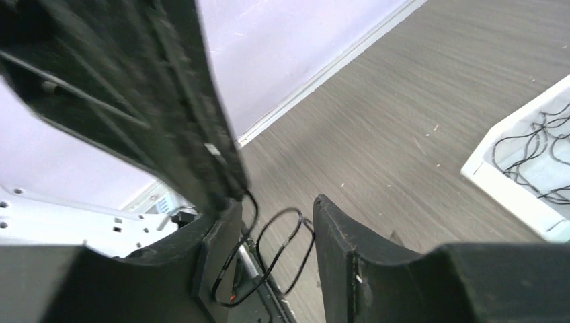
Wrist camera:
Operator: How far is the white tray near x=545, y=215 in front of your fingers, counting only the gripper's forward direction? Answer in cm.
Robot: 6.6 centimeters.
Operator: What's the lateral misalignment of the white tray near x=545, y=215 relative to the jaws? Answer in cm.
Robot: Looks like 27.3 centimeters right.
